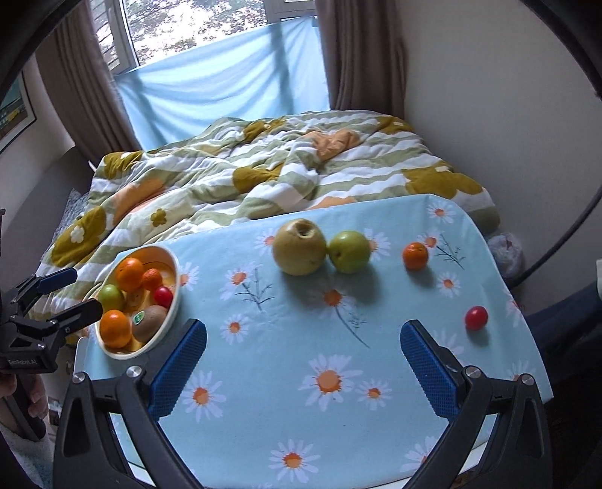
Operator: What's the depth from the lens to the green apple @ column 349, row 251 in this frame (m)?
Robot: 0.267 m.
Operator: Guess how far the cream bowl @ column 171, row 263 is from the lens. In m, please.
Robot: 0.323 m.
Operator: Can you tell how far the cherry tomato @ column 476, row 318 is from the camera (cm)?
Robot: 21.2 cm.
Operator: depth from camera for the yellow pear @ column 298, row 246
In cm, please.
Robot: 26.8 cm.
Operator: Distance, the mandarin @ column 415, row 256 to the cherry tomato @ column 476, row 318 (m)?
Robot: 0.115 m.
